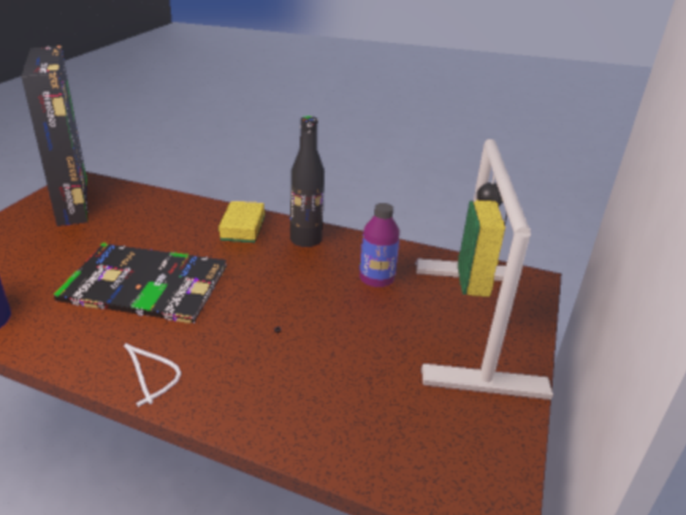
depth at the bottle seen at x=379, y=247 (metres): 0.93
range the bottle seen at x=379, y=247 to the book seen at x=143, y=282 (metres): 0.38
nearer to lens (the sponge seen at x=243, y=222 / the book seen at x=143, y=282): book
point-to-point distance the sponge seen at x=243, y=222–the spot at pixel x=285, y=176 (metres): 1.71
